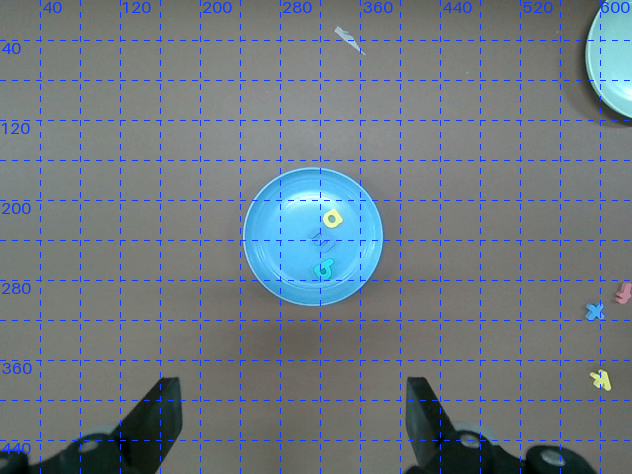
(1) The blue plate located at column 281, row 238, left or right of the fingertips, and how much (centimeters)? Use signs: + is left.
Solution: 4.4
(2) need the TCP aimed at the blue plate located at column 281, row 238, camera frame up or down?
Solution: up
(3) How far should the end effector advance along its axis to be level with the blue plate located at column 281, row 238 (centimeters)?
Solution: 39.8
